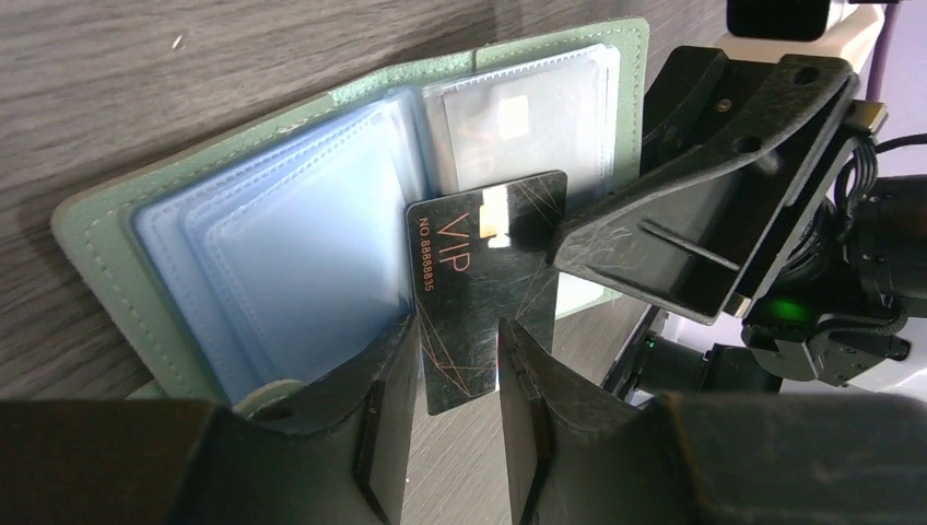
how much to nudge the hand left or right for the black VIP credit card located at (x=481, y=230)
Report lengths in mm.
9 millimetres right
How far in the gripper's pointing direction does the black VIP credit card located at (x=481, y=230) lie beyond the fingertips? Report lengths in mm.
17 millimetres
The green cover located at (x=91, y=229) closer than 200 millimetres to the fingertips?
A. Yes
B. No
A.
